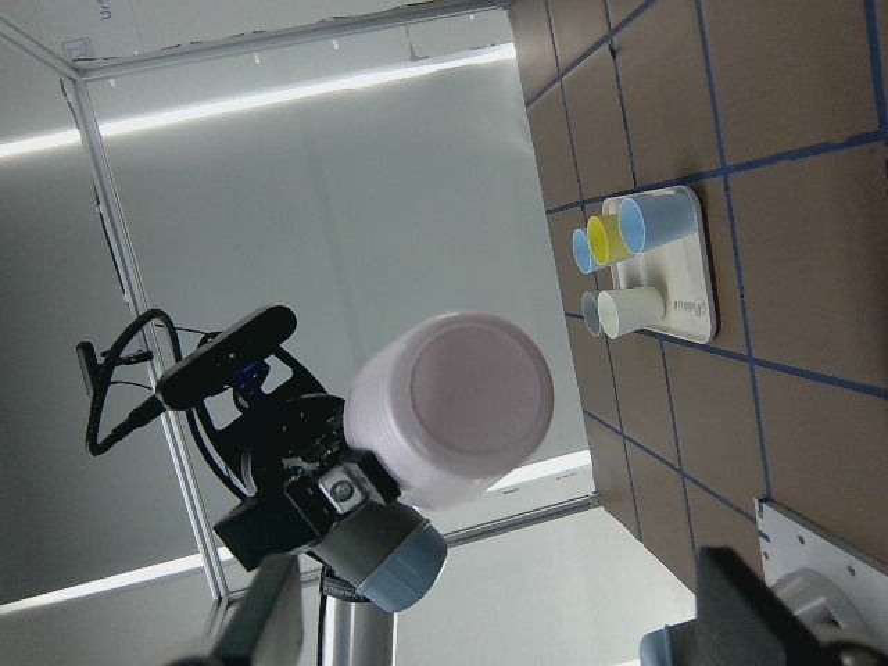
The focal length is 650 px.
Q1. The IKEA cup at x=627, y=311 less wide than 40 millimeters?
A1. no

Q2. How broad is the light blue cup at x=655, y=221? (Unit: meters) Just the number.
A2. 0.094

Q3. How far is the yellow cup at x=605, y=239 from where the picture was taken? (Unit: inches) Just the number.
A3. 38.2

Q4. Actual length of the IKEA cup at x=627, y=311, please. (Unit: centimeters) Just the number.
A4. 9.9

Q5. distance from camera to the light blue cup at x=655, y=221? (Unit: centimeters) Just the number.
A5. 83.3

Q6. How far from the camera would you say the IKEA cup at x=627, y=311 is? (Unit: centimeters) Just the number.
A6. 99.9

